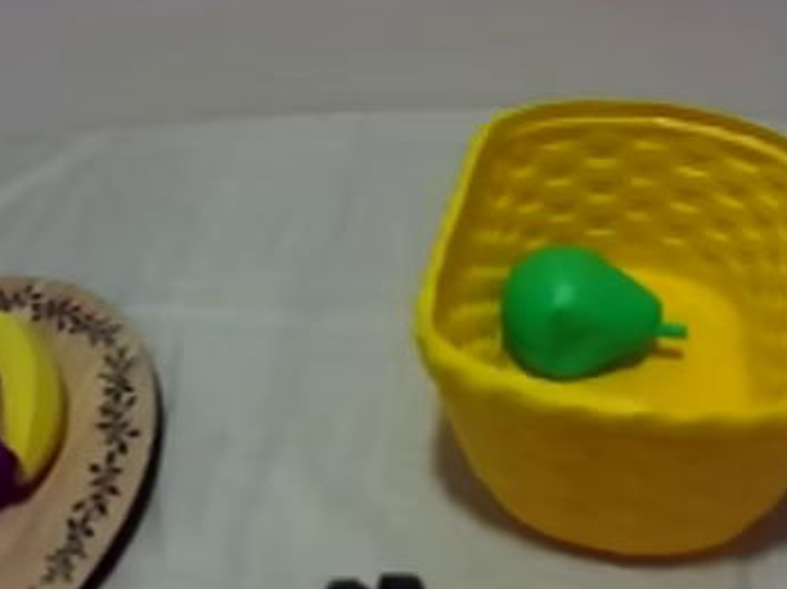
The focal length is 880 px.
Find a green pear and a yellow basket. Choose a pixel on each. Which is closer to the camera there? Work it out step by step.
Green pear: pixel (581, 309), depth ~ 40.5 cm
Yellow basket: pixel (641, 464), depth ~ 29.4 cm
Compare the depths: 29.4 < 40.5
Answer: yellow basket
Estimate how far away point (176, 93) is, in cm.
62.9
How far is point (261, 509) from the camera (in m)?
0.390
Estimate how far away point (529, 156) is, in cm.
42.1
